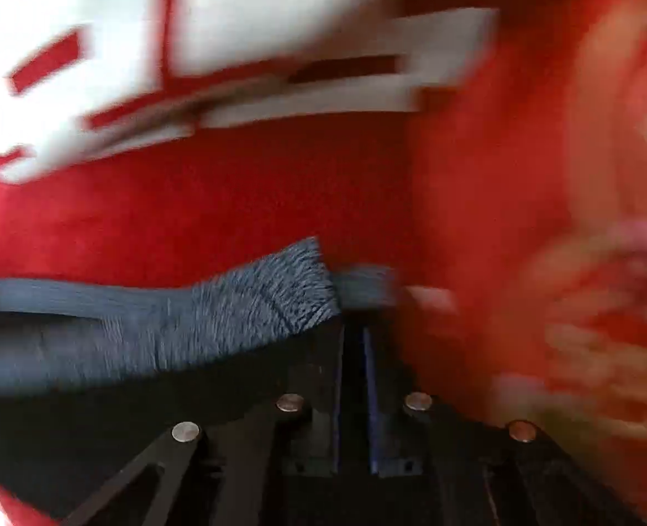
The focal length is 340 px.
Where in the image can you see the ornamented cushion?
[636,261]

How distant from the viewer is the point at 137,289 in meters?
0.162

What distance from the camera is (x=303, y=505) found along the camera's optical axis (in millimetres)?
55

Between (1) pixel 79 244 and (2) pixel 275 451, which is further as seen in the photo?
(1) pixel 79 244

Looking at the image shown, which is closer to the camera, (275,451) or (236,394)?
(275,451)

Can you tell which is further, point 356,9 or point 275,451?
point 356,9

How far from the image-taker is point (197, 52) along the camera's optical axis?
0.406ft

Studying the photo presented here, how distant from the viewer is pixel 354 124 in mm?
172

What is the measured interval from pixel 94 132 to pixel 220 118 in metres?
0.080

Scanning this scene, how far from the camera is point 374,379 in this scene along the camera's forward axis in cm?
9.2

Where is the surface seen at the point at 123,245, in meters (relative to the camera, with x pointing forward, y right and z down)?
(0.169, -0.114, -0.009)

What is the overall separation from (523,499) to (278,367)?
10.4cm

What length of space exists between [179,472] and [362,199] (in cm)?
14.1

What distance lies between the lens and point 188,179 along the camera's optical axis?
173mm

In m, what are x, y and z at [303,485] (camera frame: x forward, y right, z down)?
(0.060, -0.005, 0.047)

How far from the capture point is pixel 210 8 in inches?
4.10

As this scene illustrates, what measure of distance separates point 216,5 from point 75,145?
13.0 cm

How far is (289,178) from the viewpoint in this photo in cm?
17.0

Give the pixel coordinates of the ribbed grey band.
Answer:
[248, 299]
